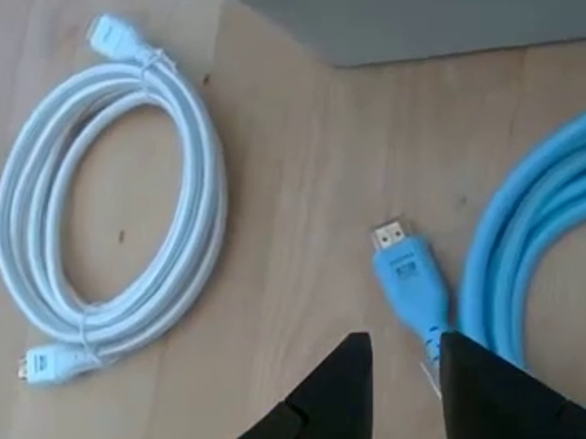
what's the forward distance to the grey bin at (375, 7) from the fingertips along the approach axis The grey bin at (375, 7): 8.6 cm.
